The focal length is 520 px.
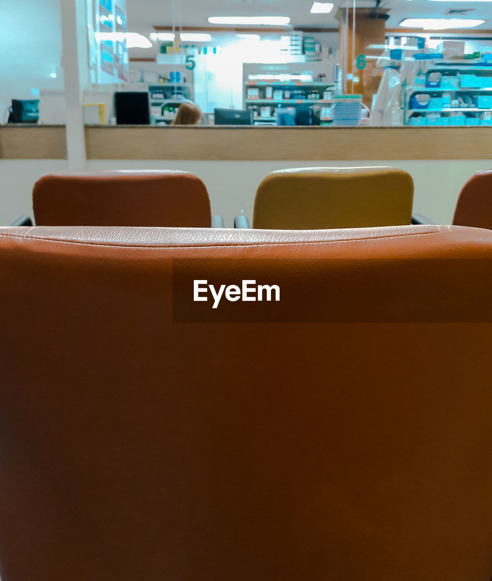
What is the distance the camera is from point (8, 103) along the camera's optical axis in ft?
20.7

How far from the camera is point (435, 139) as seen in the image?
11.1ft

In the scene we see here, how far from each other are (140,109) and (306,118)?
1.32 meters

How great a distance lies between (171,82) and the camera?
7.89 m

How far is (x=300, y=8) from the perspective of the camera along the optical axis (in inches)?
344

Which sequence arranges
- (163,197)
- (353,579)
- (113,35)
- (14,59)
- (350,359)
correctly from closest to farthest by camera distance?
1. (350,359)
2. (353,579)
3. (163,197)
4. (113,35)
5. (14,59)

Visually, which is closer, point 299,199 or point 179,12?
point 299,199

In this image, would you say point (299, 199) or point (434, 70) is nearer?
point (299, 199)

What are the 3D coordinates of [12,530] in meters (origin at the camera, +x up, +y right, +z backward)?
(-0.23, -0.22, -0.50)

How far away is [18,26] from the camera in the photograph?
6047 mm

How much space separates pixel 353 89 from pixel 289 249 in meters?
8.75

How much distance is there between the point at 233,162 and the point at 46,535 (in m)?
3.10

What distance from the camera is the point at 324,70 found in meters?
8.57

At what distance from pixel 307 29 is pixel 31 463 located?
433 inches

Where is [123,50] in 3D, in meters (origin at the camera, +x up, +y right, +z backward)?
(2.10, -1.07, -4.51)

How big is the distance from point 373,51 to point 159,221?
8366 millimetres

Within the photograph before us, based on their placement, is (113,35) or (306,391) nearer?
(306,391)

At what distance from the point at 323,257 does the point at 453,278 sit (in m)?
0.10

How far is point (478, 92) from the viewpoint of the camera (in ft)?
25.7

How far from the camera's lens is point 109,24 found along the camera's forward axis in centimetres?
396

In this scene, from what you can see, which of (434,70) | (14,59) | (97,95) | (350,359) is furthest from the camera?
(434,70)

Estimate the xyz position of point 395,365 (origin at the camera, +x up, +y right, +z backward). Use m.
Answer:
(-0.06, 0.12, -0.41)

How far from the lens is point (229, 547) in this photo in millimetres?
484
